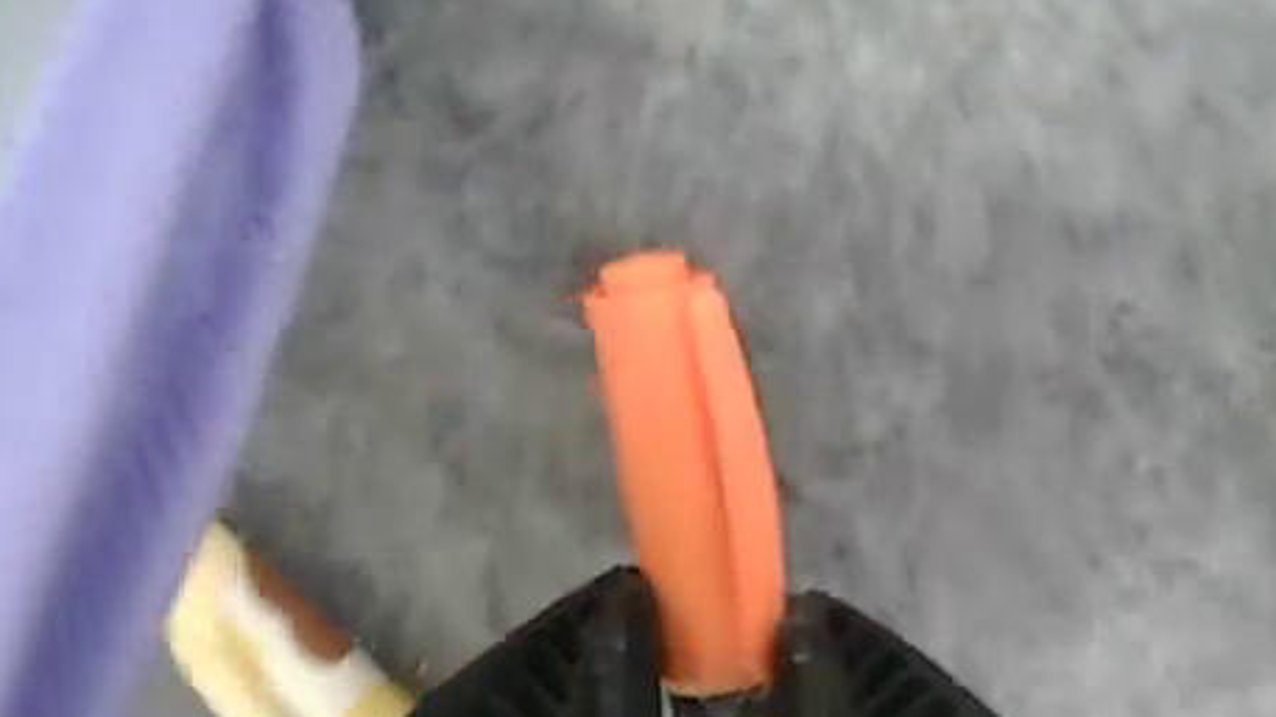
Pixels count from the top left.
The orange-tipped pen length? Approx. 0.043 m
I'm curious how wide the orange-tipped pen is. Approx. 0.014 m
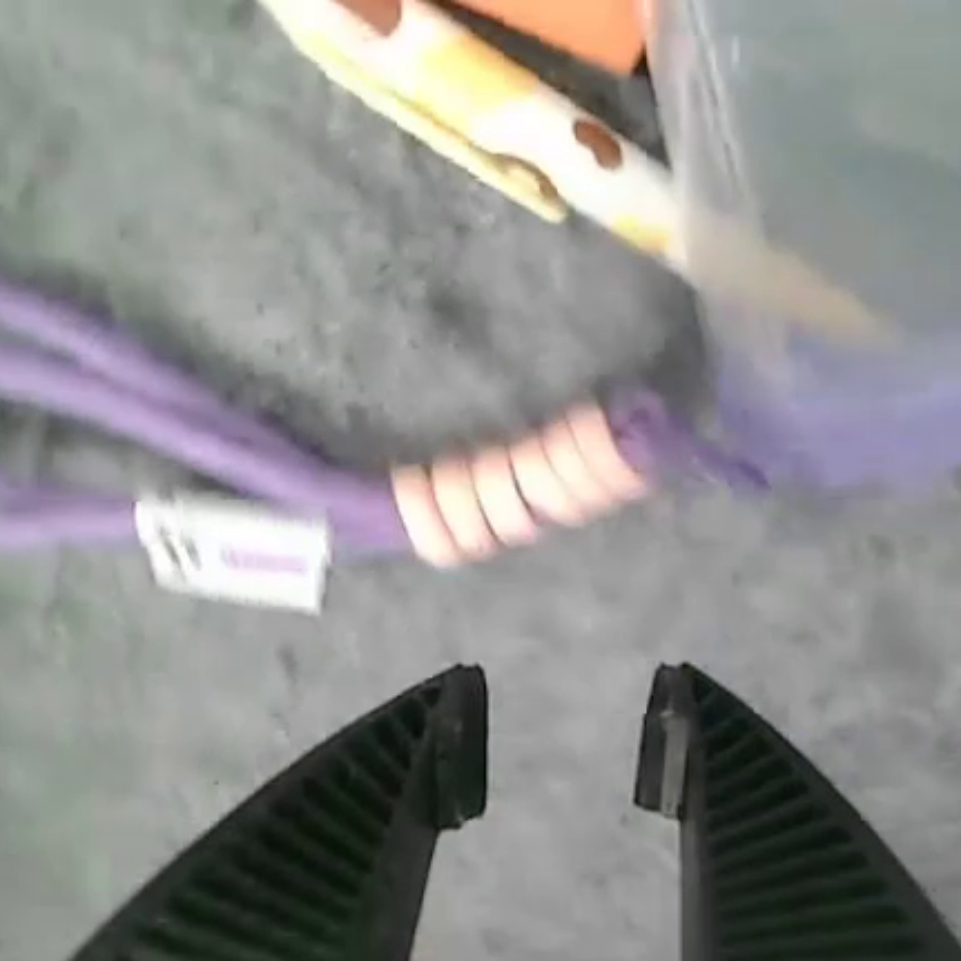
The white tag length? Approx. 0.032 m
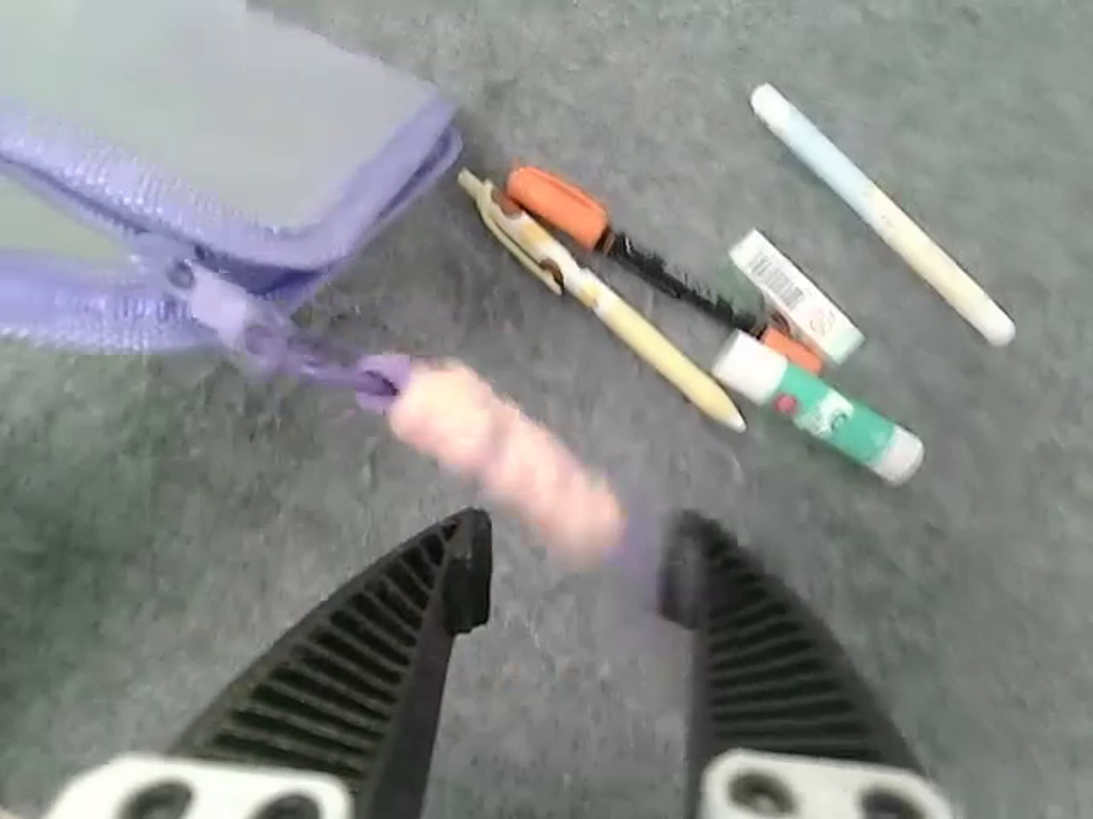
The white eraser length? Approx. 0.059 m
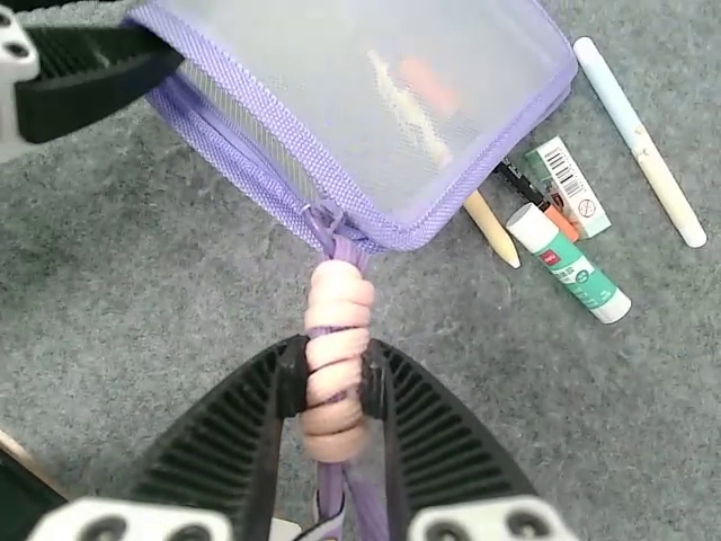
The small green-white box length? Approx. 0.059 m
